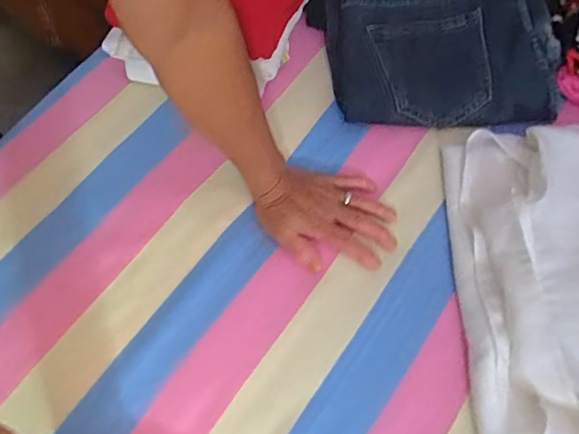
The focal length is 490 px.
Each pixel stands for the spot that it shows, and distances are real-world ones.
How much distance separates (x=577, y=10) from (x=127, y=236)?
0.568 m

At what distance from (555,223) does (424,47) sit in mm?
262

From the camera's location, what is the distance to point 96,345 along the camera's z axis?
44.3cm

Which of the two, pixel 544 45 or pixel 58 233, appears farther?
pixel 544 45

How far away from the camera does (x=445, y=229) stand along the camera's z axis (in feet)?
1.704

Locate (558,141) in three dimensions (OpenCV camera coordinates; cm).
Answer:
(30.4, -8.6, 59.7)

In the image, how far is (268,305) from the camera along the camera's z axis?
0.484 metres

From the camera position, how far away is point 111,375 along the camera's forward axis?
1.440 ft

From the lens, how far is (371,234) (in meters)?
0.512

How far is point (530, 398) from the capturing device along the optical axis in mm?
417

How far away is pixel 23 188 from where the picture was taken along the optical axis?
1.732ft

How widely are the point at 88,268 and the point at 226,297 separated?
145 millimetres

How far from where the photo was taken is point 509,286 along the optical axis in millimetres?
456

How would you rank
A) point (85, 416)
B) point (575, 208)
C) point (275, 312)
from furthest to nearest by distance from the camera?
point (575, 208) → point (275, 312) → point (85, 416)

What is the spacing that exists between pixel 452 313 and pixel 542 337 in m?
0.076

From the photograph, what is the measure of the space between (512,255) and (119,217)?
386 mm

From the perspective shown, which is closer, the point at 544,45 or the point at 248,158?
the point at 248,158

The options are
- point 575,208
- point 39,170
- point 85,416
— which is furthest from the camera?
point 575,208

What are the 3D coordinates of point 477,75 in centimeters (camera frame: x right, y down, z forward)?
(20.6, -15.6, 57.0)

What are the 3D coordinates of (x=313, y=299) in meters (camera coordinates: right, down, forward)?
(0.022, 0.081, 0.484)

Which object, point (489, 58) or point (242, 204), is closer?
point (242, 204)

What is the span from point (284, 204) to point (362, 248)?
9.1cm

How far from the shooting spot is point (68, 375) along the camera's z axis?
16.85 inches
